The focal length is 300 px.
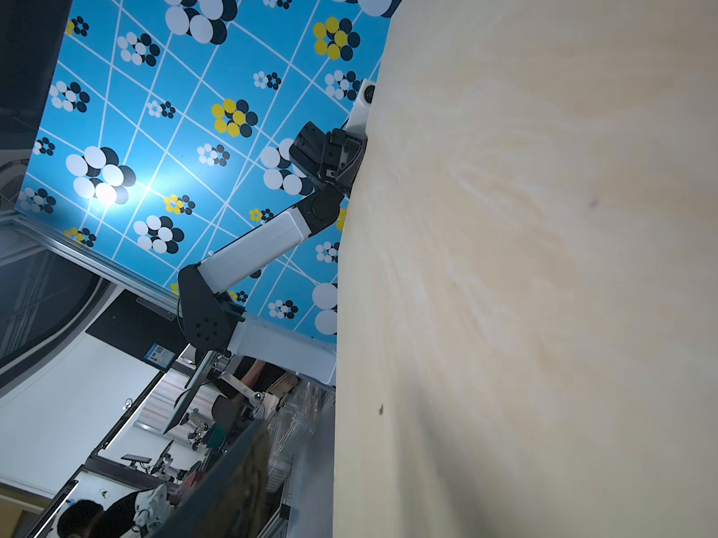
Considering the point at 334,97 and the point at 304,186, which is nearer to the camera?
the point at 334,97

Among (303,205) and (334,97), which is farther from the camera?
(334,97)

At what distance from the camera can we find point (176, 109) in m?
0.69

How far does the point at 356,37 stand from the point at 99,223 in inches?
30.40

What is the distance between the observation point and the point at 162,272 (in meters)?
0.83

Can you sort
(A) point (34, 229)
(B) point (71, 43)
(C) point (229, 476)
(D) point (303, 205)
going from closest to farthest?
(C) point (229, 476) → (D) point (303, 205) → (B) point (71, 43) → (A) point (34, 229)

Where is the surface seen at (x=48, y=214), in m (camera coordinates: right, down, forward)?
(-0.793, -0.130, 0.772)

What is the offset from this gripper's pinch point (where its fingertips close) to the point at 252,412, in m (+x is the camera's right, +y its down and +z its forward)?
(-0.524, 0.615, 1.410)

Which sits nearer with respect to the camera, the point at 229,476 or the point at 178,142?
the point at 229,476

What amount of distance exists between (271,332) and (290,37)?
0.58 metres

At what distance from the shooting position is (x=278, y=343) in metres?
0.51

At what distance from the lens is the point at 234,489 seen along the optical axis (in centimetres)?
7.1

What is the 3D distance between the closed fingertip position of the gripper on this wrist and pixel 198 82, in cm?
80.8

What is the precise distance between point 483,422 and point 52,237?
1.07 meters

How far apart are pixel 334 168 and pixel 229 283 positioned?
23.7cm

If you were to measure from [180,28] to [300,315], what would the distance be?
688mm

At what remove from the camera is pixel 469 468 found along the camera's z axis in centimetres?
9.3

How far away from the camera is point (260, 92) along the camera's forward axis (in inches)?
26.68

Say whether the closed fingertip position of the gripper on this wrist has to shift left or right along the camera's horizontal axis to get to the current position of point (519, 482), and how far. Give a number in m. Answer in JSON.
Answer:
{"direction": "right", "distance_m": 0.037}

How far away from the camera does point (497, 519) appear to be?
0.253 ft

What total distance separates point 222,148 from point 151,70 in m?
0.20

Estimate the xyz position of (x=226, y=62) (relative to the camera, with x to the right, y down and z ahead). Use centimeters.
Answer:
(-29.0, -42.4, 65.6)

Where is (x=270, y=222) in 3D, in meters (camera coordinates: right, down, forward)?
(-0.143, -0.072, 0.490)

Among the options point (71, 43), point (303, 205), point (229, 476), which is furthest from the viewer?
point (71, 43)

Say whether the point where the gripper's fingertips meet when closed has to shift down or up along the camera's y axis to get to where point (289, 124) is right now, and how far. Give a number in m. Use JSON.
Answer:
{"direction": "up", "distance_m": 0.368}

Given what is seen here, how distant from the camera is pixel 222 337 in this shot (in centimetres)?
46.6

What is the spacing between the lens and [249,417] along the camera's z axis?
1.56 m
